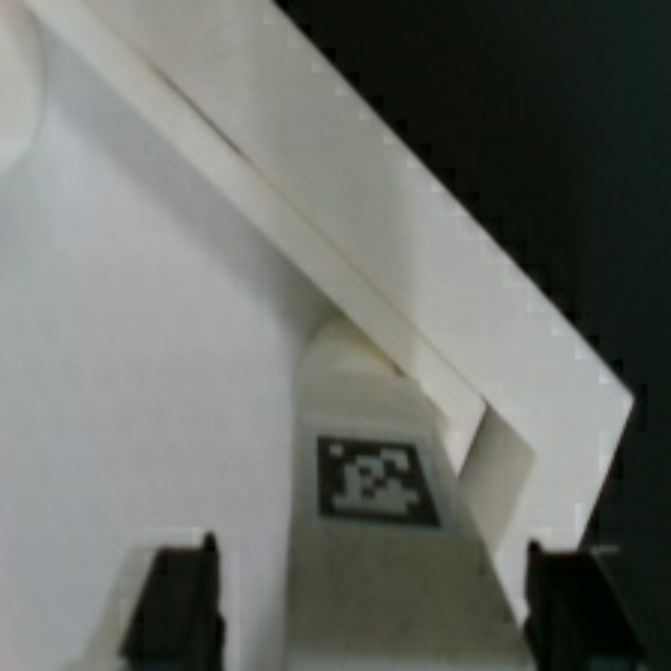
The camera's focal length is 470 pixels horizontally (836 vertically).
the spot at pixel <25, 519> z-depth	14.7 cm
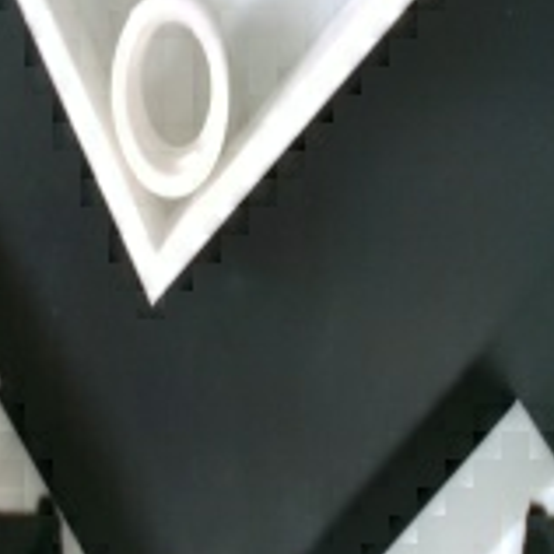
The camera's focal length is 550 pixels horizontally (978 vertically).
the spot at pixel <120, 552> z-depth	20.9 cm
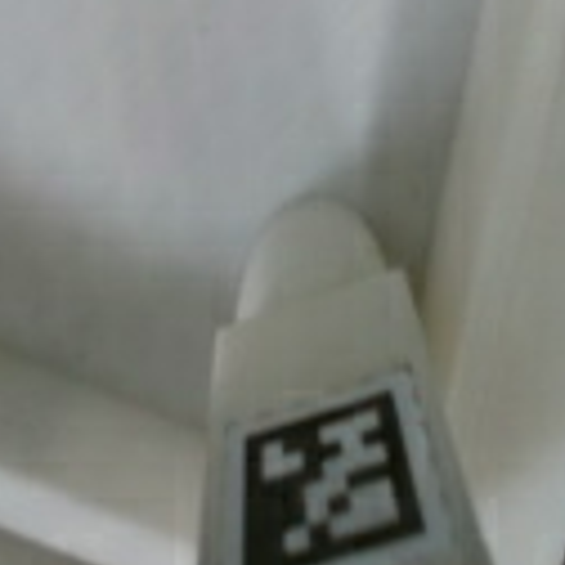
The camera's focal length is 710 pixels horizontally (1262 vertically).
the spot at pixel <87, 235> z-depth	14.0 cm
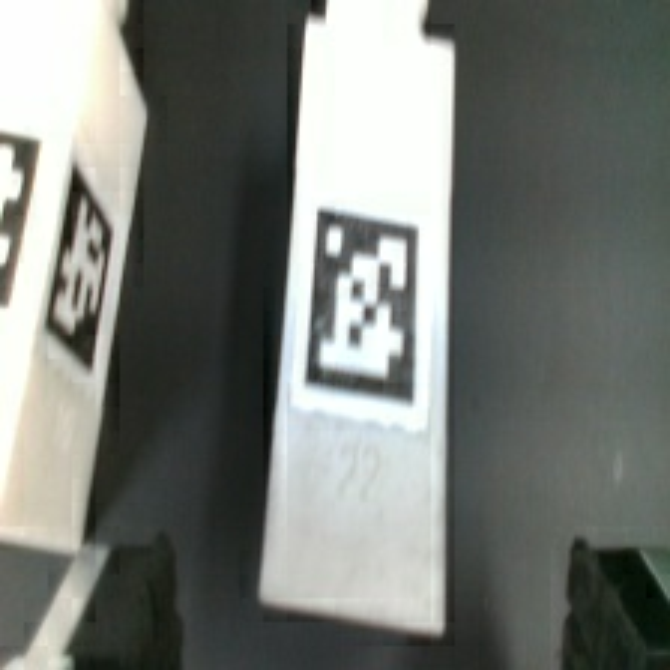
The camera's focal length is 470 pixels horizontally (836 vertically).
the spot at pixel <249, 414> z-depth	11.3 cm
